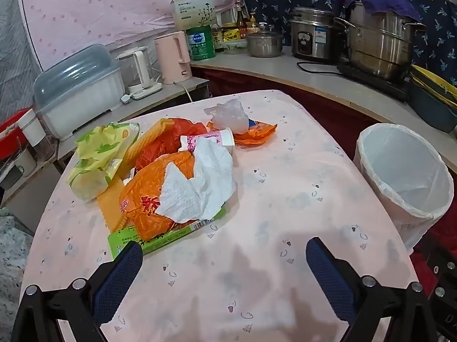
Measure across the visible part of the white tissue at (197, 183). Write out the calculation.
Physical size ≈ 8.6 cm
Opposite edges: (166, 169), (229, 197)
Apparent size = √((229 − 166)² + (197 − 169)²) = 69 px
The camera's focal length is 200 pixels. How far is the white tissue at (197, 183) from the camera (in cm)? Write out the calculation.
Depth = focal length × physical size ÷ apparent size = 200 × 8.6 ÷ 69 = 24.9 cm
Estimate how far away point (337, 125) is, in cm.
56.7
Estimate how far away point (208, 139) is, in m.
0.283
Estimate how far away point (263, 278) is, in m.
0.204
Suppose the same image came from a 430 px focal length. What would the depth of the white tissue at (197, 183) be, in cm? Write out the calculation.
Depth = focal length × physical size ÷ apparent size = 430 × 8.6 ÷ 69 = 53.6 cm
